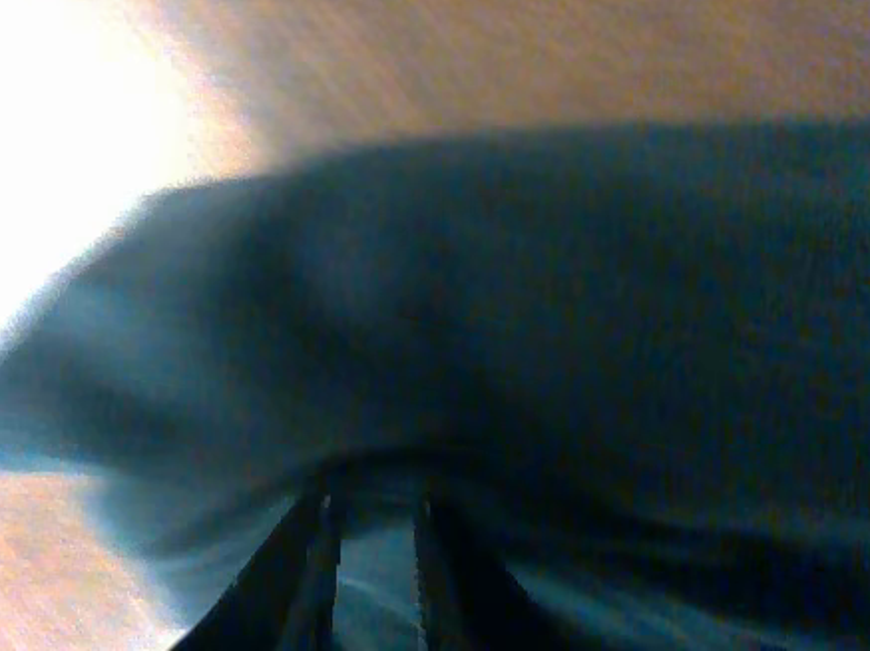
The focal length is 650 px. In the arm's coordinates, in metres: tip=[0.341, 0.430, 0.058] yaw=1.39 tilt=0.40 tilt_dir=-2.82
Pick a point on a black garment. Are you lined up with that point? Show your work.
Black garment: pixel (646, 329)
Going straight down, the gripper lands at: (420, 424)
Error right in the picture: about 0.047 m
Error up in the picture: about 0.024 m
Picture right, in the arm's axes = (cos(yaw), sin(yaw)) = (cos(1.39), sin(1.39)) = (0.180, 0.984)
Picture up, in the arm's axes = (-sin(yaw), cos(yaw)) = (-0.984, 0.180)
Move = error right * picture right + error up * picture up = 0.047 * (0.180, 0.984) + 0.024 * (-0.984, 0.180) = (-0.015, 0.051) m
New position = tip + move = (0.341, 0.430) + (-0.015, 0.051) = (0.326, 0.481) m
Length of the move = sqrt((-0.015)^2 + 0.051^2) = 0.053 m
Lined up (within 0.02 m)? 0.053 >= 0.02, so no
